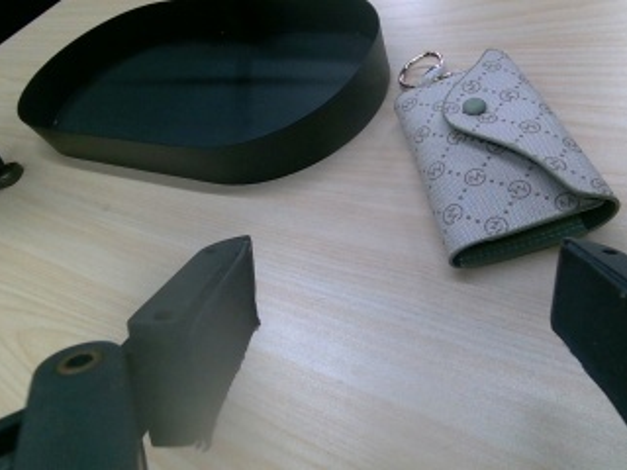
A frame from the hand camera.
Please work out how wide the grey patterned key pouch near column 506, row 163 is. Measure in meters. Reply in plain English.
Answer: The width across the grey patterned key pouch near column 506, row 163 works out to 0.061 meters.
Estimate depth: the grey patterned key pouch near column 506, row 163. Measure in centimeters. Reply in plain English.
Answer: From the viewpoint of this photo, the grey patterned key pouch near column 506, row 163 is 17.1 centimeters away.
